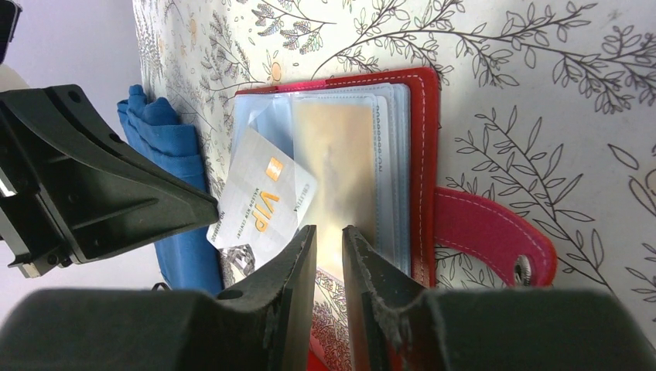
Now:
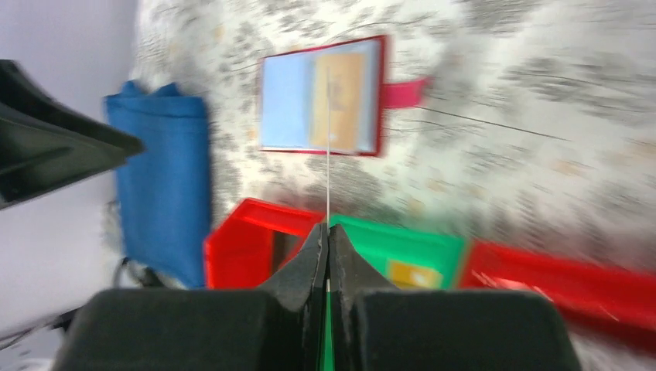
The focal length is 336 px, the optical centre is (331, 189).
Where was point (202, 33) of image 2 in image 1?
[180, 27]
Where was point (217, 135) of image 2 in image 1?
[212, 176]
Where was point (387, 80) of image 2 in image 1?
[437, 177]
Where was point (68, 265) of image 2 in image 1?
[128, 265]
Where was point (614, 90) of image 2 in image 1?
out of view
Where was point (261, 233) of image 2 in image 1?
hidden
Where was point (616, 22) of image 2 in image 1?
out of view
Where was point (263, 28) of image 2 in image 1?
[233, 24]
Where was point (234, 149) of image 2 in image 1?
[229, 202]
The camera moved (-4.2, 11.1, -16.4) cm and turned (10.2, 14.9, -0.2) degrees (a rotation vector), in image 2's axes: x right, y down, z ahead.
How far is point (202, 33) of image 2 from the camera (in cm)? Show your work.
Match in image 1: (180, 27)
Lens distortion: small
With the camera's turn undone = (180, 27) rotated by (-10.2, -14.9, 0.2) degrees = (76, 75)
Shift in x = 76 - 202 = -126 px
Pixels from centre = 76 - 331 = -255 px
Depth = (focal length · move right - pixels from centre · move ahead) / shift = (336 · (-4.2) - (-255) · (-16.4)) / (-126) = (-1411.2 - 4182) / (-126) = -5593.2 / (-126) = 44.4 cm
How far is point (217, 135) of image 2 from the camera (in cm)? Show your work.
Match in image 1: (212, 176)
Lens distortion: small
With the camera's turn undone = (212, 176) rotated by (-10.2, -14.9, 0.2) degrees = (99, 238)
Shift in x = 99 - 217 = -118 px
Pixels from centre = 99 - 331 = -232 px
Depth = (focal length · move right - pixels from centre · move ahead) / shift = (336 · (-4.2) - (-232) · (-16.4)) / (-118) = (-1411.2 - 3804.8) / (-118) = -5216 / (-118) = 44.2 cm
